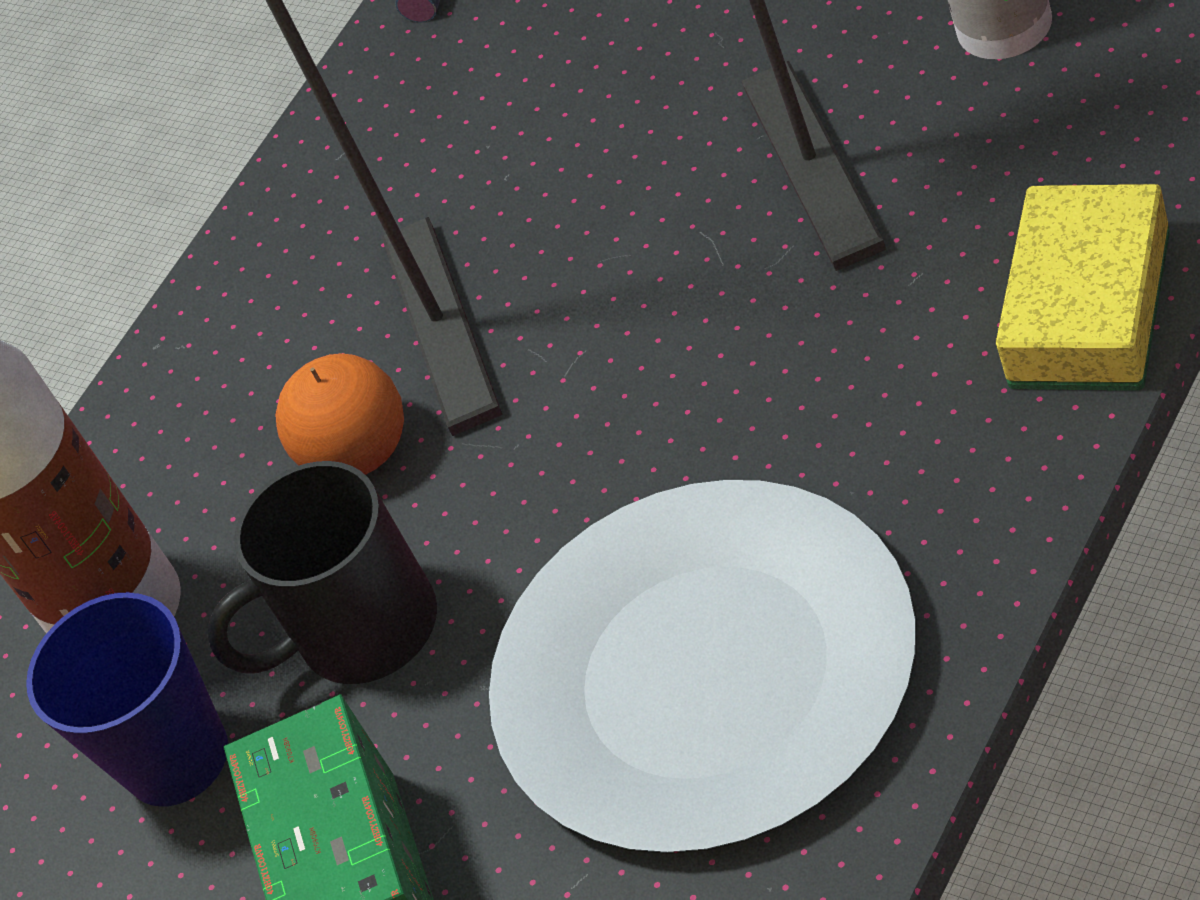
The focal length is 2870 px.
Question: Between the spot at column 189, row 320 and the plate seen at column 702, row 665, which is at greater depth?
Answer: the spot at column 189, row 320

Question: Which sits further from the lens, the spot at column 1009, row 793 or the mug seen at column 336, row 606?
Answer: the spot at column 1009, row 793

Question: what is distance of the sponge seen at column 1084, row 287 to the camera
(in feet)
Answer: 4.8ft

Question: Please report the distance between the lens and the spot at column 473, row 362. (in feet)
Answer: 5.2ft

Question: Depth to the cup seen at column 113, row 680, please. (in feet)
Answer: 4.9ft

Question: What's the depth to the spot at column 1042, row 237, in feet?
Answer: 4.9ft

